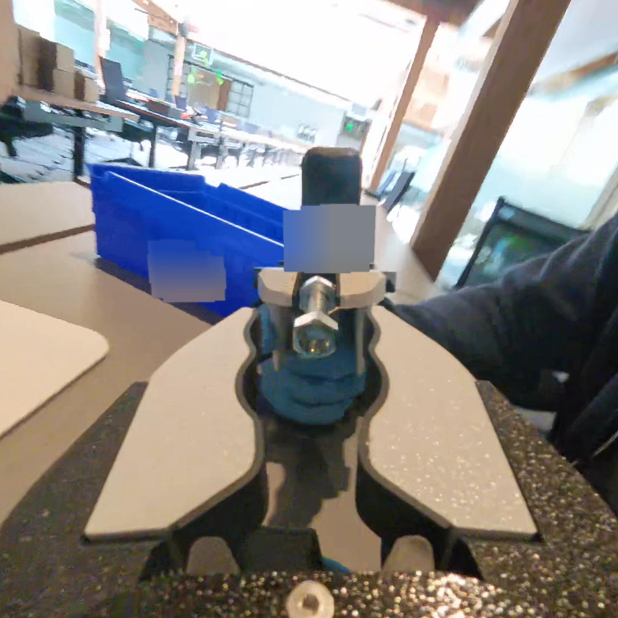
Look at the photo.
distance the surface at x=213, y=421 to the surface at x=503, y=452: 5.8cm
range to the surface at x=503, y=452: 7.1cm
the hex nut at x=314, y=326 z distance from camera: 14.6cm
foreground pick, the surface at x=577, y=172 vs the surface at x=213, y=421: the surface at x=213, y=421
d(the surface at x=156, y=510, the hex nut at x=314, y=326): 9.3cm
the surface at x=62, y=247 depth: 47.2cm
depth to the surface at x=470, y=21: 461.4cm
